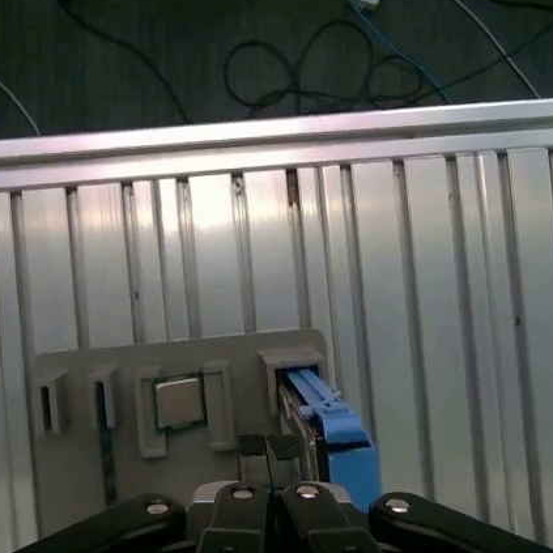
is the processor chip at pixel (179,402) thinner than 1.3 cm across no
